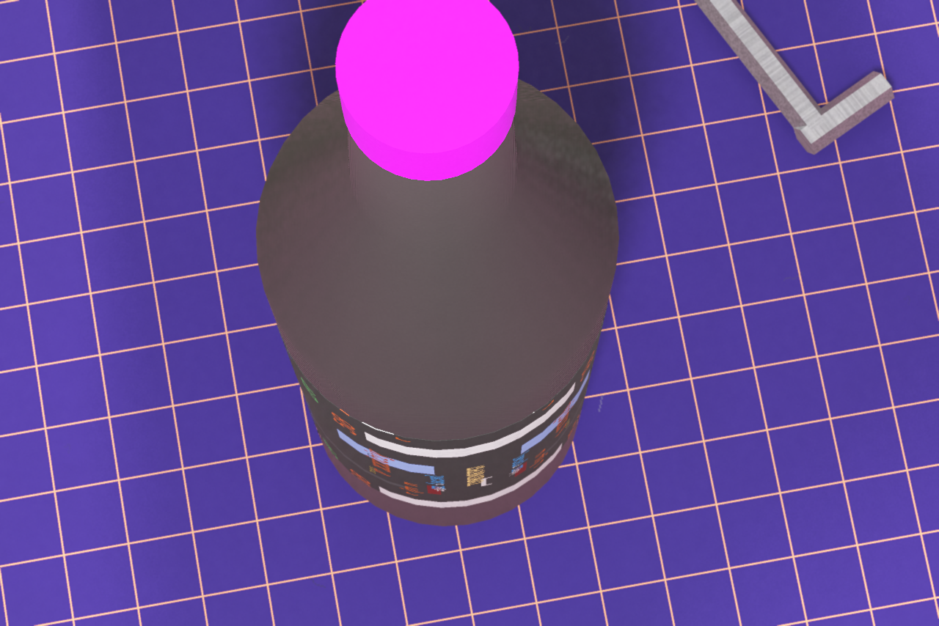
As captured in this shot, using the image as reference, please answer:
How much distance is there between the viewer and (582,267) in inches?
19.89

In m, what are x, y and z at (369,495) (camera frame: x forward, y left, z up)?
(0.681, 0.027, -0.050)

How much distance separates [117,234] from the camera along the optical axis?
2.343 feet

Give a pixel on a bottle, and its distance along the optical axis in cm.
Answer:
[439, 264], 47.3 cm

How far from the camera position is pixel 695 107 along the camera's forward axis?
2.368 feet

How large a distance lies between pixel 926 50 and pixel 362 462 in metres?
0.223

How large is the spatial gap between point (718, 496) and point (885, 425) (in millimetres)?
52

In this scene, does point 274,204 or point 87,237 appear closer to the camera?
point 274,204

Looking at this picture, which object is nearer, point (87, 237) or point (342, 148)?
point (342, 148)

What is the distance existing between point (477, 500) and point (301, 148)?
16.8 cm

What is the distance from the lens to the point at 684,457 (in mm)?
700

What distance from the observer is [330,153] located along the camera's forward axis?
0.486m

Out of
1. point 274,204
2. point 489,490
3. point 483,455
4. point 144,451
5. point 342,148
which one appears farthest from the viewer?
point 144,451

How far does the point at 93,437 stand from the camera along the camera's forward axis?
0.702m

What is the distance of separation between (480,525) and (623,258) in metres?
0.087

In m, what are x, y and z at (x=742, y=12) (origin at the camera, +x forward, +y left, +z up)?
(0.720, -0.078, 0.087)

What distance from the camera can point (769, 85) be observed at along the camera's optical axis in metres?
0.716

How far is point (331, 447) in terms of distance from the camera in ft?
2.123
